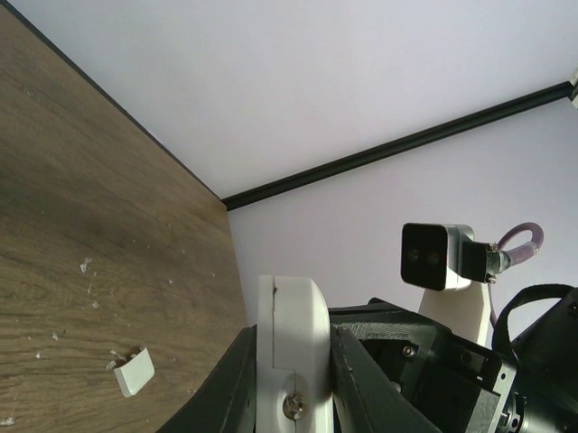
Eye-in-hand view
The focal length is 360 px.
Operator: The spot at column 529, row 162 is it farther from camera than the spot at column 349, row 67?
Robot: yes
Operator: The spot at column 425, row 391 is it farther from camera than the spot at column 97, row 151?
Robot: no
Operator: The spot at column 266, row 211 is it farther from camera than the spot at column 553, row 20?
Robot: yes
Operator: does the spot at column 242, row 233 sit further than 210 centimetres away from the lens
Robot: no
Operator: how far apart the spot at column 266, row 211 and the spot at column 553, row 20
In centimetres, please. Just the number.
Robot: 75
